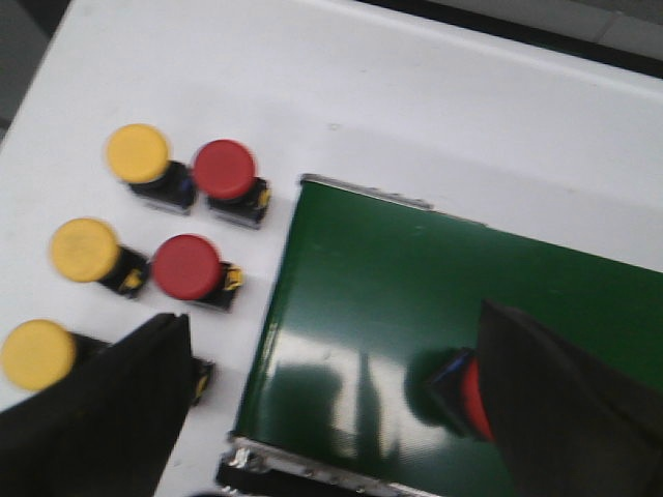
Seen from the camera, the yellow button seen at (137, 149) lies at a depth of 29.8 centimetres.
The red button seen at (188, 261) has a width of 3.8 centimetres.
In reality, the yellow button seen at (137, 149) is 3.5 centimetres wide.
